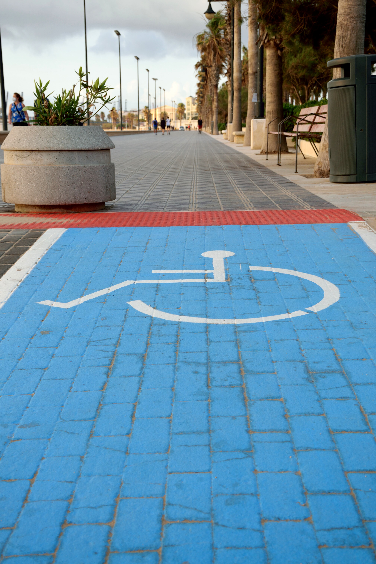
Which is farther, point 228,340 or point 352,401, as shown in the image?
point 228,340

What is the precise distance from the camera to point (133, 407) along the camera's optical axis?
10.3 ft

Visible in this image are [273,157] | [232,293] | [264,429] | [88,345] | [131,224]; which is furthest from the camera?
[273,157]

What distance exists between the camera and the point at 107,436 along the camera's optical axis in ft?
9.45

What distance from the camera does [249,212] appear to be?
7.57 metres

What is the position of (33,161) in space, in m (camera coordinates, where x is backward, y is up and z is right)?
(-7.46, 1.61, -2.06)

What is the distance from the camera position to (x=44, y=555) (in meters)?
2.16

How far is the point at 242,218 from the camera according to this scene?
23.6 feet

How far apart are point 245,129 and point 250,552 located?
27642 mm

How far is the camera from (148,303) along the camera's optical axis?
4.62 meters

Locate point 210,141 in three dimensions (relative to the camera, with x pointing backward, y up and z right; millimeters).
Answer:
(-41406, 10412, 1673)

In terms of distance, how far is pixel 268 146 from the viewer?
65.5 ft

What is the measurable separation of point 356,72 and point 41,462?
28.8 feet

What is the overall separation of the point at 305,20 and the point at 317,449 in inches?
631

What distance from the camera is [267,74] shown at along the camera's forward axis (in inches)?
757

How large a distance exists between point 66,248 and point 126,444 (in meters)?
3.64

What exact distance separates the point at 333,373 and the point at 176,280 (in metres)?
2.00

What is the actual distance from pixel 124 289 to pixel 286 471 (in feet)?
8.83

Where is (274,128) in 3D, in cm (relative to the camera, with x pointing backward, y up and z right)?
(-1962, 538, 304)

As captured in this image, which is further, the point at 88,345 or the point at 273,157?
the point at 273,157

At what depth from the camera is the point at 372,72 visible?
31.3ft

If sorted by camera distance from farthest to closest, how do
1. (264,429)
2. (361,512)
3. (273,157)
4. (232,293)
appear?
(273,157), (232,293), (264,429), (361,512)

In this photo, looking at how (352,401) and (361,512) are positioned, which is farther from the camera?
(352,401)
